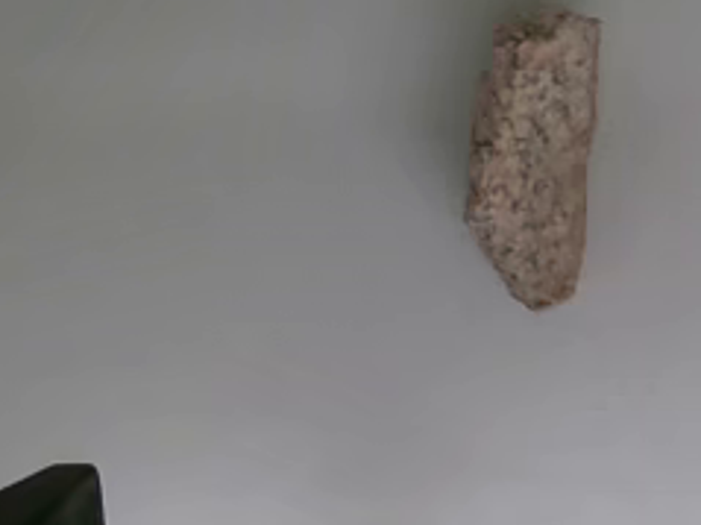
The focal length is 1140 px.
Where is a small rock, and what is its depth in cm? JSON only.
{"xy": [532, 136], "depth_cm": 23.2}
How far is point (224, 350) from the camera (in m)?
0.281
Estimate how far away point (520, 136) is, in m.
0.230
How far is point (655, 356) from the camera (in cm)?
28.6
